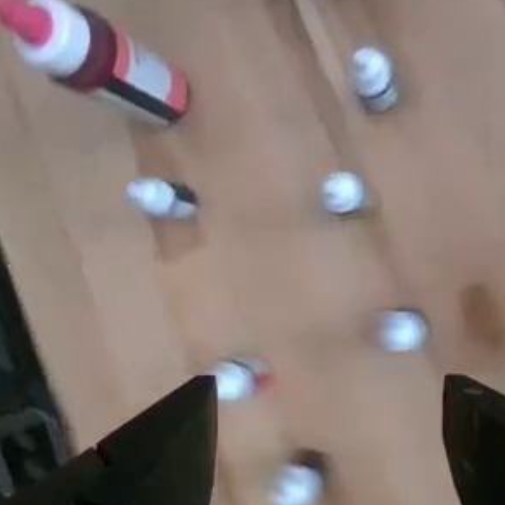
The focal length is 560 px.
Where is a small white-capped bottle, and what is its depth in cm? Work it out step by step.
Position in the image: (402, 324)
Edge pixels: (402, 308), (402, 351)
Apparent span = 351 − 308 = 43 px
True span ≈ 1.9 cm
Depth = focal length × true span / apparent span = 560 × 1.9 / 43 = 24.7 cm
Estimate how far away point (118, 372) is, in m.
0.332
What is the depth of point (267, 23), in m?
0.293
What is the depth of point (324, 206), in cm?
28.8
